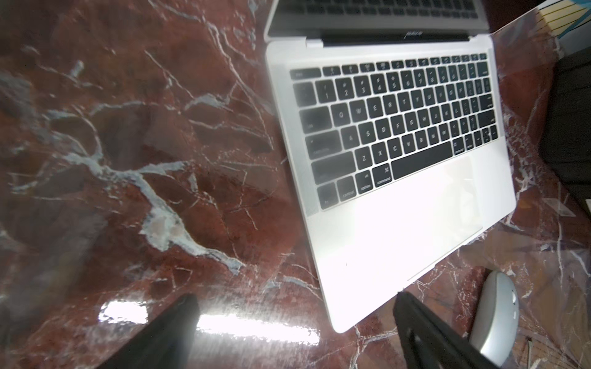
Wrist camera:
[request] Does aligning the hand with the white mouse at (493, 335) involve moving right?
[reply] yes
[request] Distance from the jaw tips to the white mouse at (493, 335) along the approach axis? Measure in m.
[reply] ~0.074 metres
